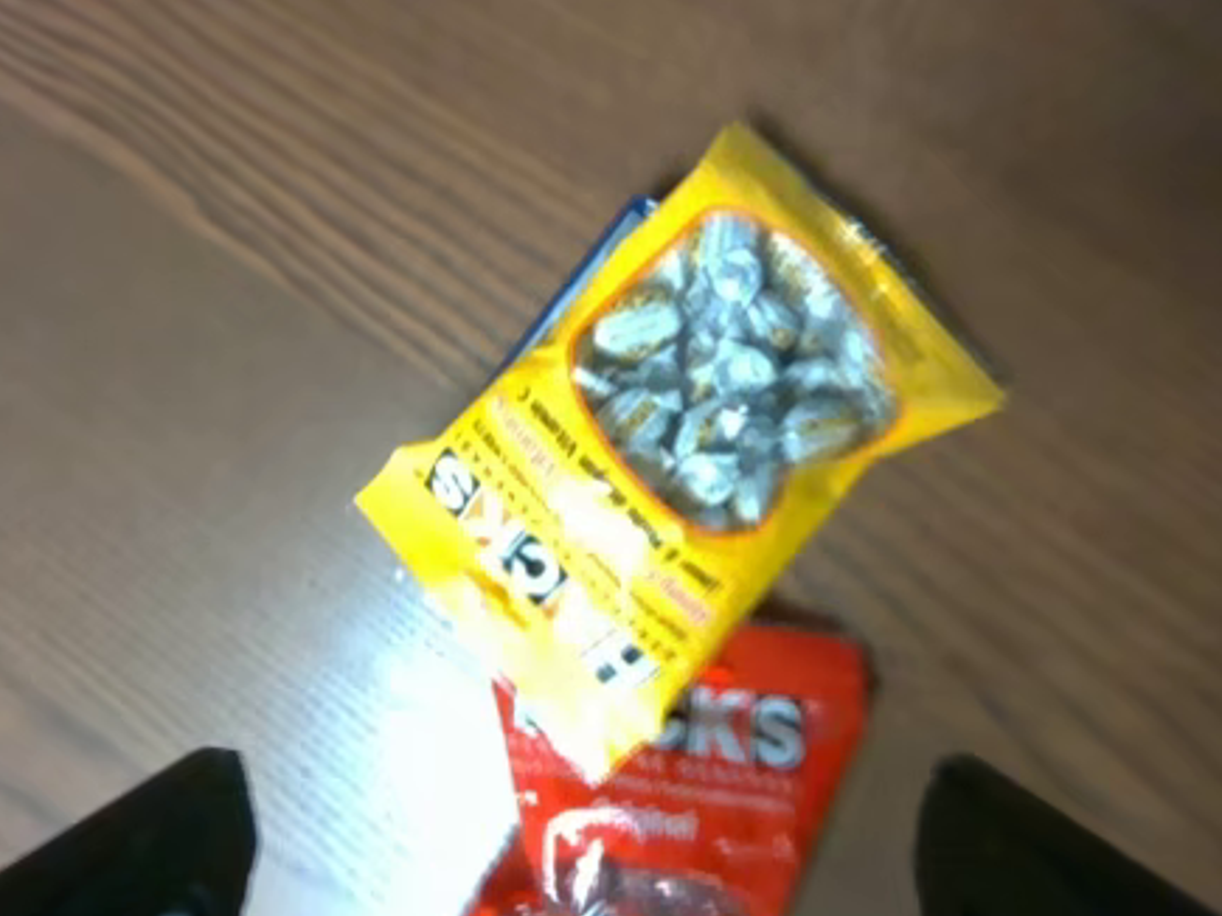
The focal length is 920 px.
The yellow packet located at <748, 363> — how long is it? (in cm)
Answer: 16.8 cm
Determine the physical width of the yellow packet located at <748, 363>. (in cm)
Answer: 9.3 cm
